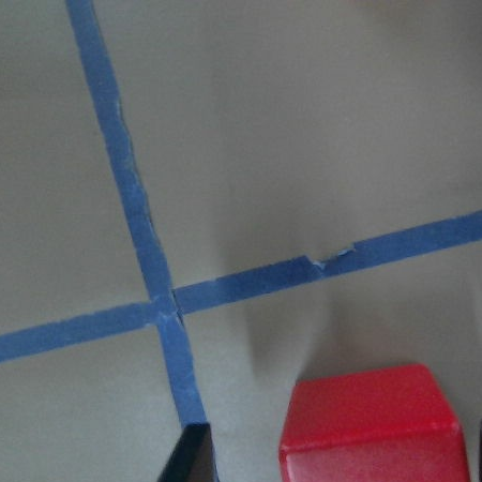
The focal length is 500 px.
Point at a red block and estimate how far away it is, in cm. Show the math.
Location: (372, 441)
Edges: (281, 439), (463, 439)
Apparent size = 463 - 281 = 182 px
Physical size ≈ 4.9 cm
Distance = focal length · physical size / apparent size = 500 · 4.9 / 182 = 13.5 cm
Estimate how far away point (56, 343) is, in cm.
18.3
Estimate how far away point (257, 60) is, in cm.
17.0
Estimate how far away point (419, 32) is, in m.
0.17
